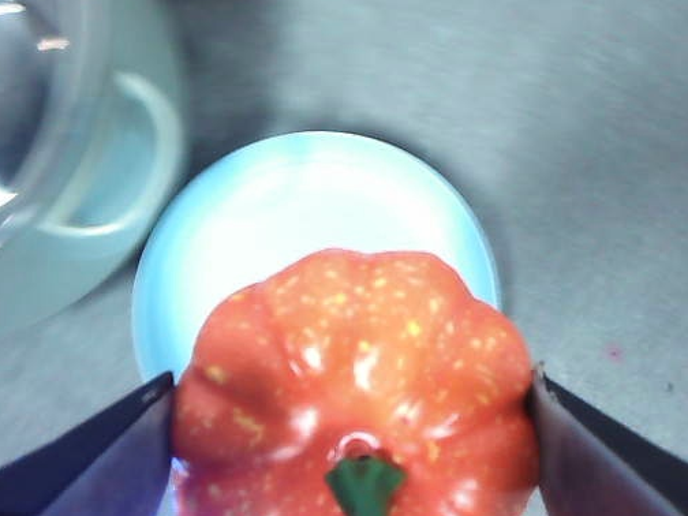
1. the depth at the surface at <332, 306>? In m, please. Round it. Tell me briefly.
Depth: 0.12 metres.
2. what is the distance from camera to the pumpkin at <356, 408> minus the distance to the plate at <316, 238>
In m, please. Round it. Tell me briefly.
Around -0.25 metres, I think.
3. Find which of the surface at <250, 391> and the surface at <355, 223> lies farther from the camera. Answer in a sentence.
The surface at <355, 223> sits farther back.
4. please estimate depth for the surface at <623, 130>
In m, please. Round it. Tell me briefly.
Roughly 0.36 metres from the viewpoint.
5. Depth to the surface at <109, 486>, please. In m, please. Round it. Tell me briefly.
Roughly 0.10 metres.
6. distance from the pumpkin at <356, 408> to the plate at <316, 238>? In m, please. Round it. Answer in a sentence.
I get 0.26 metres.
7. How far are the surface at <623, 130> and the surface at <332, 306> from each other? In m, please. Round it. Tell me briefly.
Just about 0.31 metres.
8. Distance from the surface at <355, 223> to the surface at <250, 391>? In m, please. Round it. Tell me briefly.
About 0.26 metres apart.
